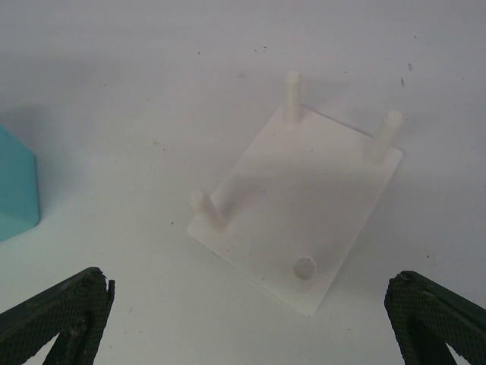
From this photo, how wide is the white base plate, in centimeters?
12.4 cm
